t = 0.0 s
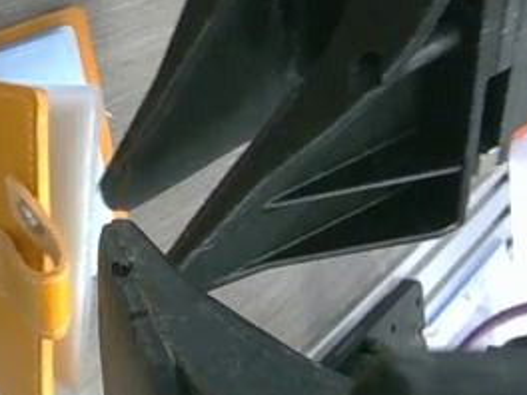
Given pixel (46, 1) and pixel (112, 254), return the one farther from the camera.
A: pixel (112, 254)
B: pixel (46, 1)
B: pixel (46, 1)
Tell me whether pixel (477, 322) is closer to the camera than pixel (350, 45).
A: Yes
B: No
B: No
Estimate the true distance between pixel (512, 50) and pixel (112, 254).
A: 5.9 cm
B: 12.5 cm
B: 12.5 cm
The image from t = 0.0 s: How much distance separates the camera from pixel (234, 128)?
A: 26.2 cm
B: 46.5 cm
A: 26.2 cm
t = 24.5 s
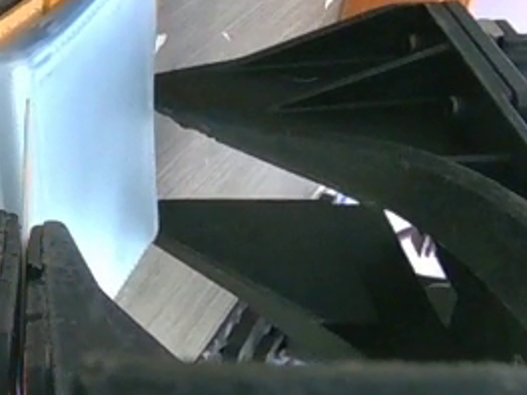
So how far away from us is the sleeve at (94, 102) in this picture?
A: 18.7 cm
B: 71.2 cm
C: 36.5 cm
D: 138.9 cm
A: 18.7 cm
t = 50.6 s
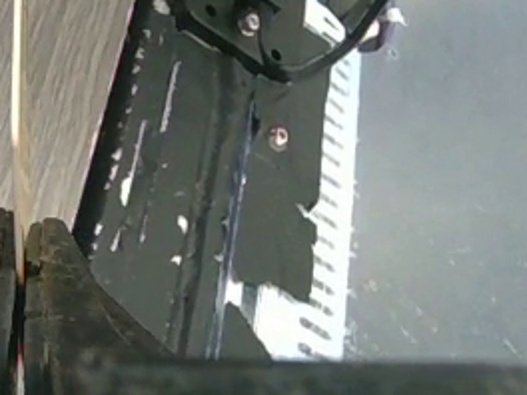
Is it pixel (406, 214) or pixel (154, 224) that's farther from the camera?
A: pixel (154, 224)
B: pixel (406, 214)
B: pixel (406, 214)
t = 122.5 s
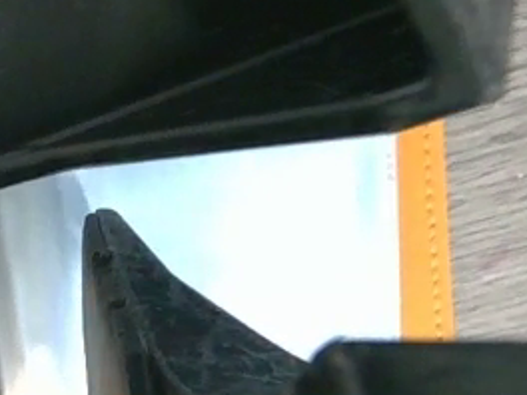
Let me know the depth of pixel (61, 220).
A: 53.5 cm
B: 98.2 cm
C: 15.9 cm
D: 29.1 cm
C: 15.9 cm
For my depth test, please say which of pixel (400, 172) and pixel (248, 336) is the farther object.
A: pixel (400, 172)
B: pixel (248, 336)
A: pixel (400, 172)
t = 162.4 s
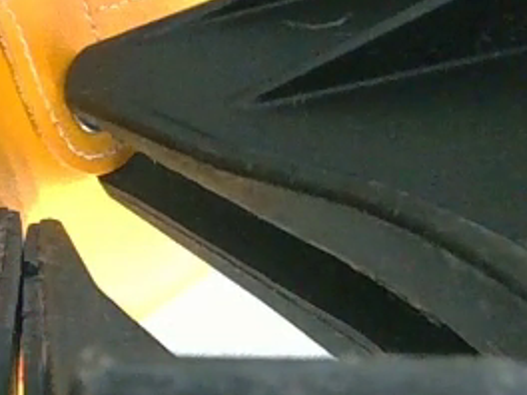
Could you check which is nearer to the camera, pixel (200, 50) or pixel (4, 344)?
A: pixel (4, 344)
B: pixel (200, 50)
A: pixel (4, 344)
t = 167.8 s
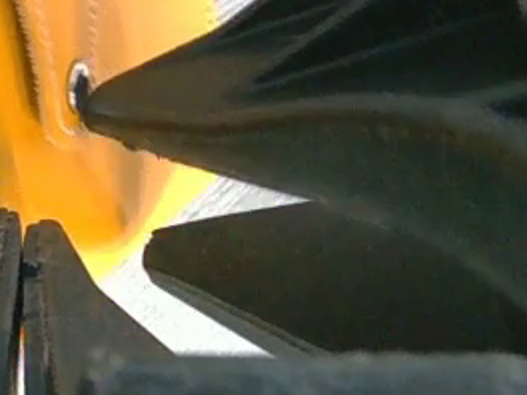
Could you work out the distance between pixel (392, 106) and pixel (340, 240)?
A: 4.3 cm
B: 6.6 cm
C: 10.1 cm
B: 6.6 cm
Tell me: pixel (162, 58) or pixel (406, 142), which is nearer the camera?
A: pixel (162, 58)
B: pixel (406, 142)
B: pixel (406, 142)
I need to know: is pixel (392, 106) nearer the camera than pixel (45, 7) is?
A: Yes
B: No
A: Yes
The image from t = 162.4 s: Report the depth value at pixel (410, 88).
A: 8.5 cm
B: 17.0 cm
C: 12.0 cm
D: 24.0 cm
C: 12.0 cm
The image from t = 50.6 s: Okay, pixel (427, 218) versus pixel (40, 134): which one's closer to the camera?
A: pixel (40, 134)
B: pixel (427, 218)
A: pixel (40, 134)
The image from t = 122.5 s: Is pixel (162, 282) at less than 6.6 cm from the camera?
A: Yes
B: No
B: No
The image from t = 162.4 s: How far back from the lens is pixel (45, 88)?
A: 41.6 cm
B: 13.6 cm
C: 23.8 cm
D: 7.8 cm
B: 13.6 cm
